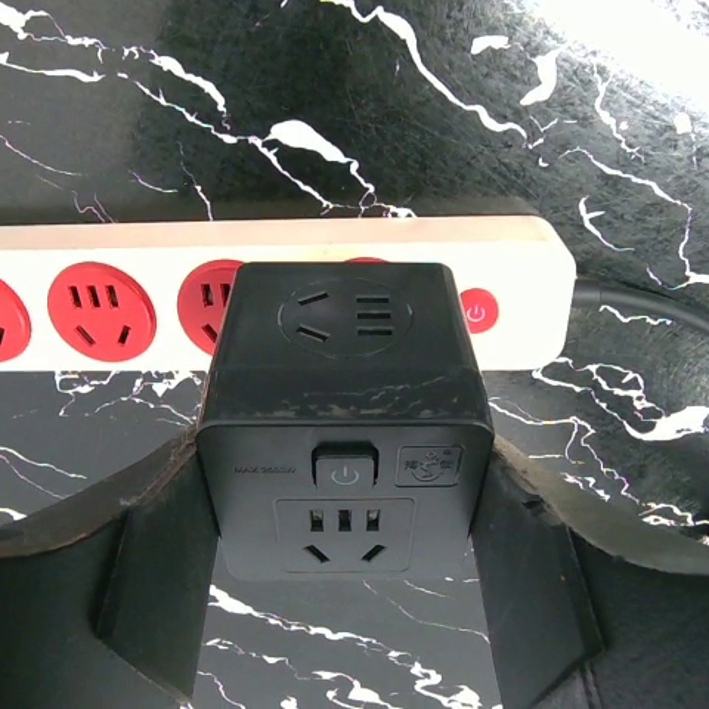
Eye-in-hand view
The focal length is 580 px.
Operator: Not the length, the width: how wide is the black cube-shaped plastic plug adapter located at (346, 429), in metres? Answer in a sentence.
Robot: The black cube-shaped plastic plug adapter located at (346, 429) is roughly 0.057 metres across.
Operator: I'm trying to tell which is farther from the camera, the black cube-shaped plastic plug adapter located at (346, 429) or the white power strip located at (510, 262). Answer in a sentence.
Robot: For the black cube-shaped plastic plug adapter located at (346, 429) versus the white power strip located at (510, 262), the deeper object is the white power strip.
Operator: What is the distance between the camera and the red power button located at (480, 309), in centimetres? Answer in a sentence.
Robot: The red power button located at (480, 309) lies at roughly 18.7 centimetres from the camera.
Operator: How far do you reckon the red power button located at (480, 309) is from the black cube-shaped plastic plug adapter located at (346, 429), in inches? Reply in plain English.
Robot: Straight-line distance, the red power button located at (480, 309) to the black cube-shaped plastic plug adapter located at (346, 429): 3.6 inches.
